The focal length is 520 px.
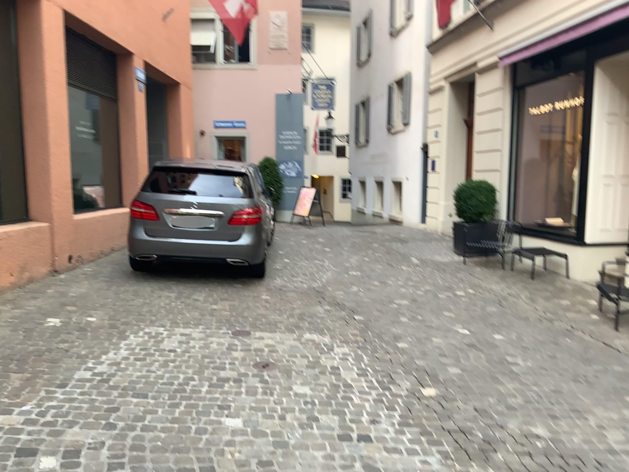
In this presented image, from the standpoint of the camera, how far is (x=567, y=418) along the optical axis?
3543 millimetres

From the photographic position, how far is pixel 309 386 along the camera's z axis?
368 cm

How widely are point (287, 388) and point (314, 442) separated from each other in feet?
2.37

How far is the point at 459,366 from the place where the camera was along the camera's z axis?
4324mm

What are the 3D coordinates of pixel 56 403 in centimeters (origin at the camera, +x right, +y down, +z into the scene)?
(-148, 98, 306)

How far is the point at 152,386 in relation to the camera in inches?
135

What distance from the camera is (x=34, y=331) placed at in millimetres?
4250

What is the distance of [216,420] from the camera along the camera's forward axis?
10.0 ft

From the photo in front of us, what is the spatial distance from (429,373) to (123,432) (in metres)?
2.35

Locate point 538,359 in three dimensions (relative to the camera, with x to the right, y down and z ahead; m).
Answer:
(2.04, 1.09, 4.64)

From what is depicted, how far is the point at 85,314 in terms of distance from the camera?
4.84 meters

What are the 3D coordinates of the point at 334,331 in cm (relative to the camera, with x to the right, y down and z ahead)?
(24, 91, 495)

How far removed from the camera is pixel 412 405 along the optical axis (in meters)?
3.52

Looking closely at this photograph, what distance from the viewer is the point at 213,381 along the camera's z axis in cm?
361
